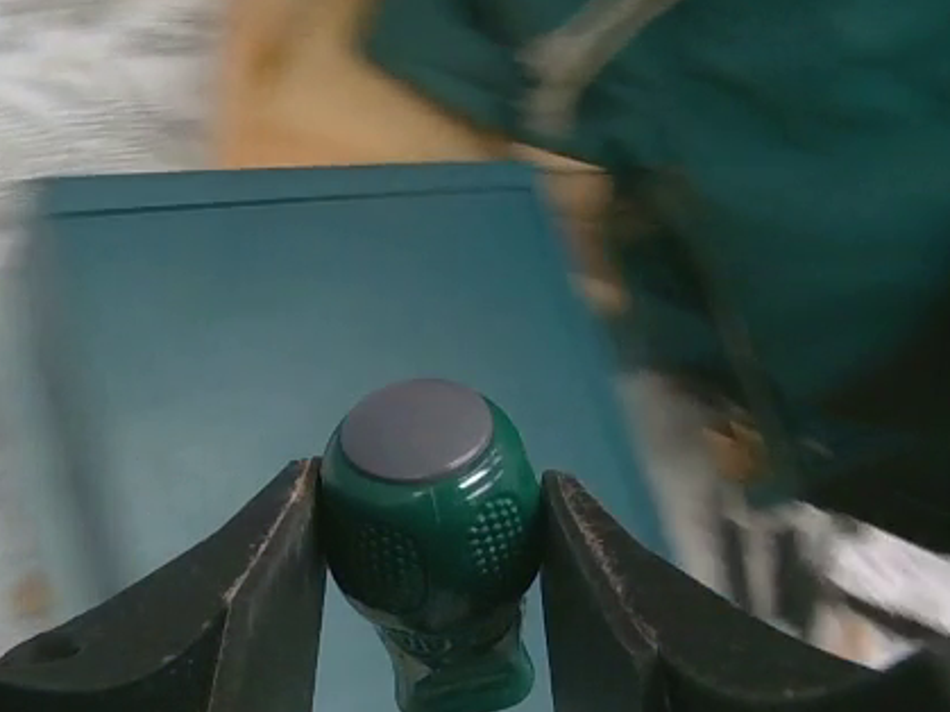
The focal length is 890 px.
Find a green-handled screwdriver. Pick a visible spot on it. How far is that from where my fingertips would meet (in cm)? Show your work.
Where the fingertips would meet: at (431, 485), depth ~ 14.9 cm
Green-handled screwdriver: at (429, 488), depth ~ 12.2 cm
Ahead = object depth - fingertip depth = 12.2 - 14.9 = -2.7 cm
Right of the fingertips ~ 0.0 cm
Down from the fingertips ~ -0.3 cm
Total distance = sqrt(ahead**2 + right**2 + down**2) = sqrt((-2.7)**2 + 0.0**2 + (-0.3)**2) = 2.7 cm
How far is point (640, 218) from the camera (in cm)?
59.7
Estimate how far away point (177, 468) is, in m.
0.294
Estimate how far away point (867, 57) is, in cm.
45.3
